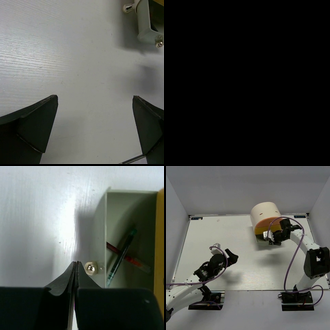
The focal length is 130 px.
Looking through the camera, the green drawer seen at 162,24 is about 44.2 cm away.
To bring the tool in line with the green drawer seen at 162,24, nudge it right.
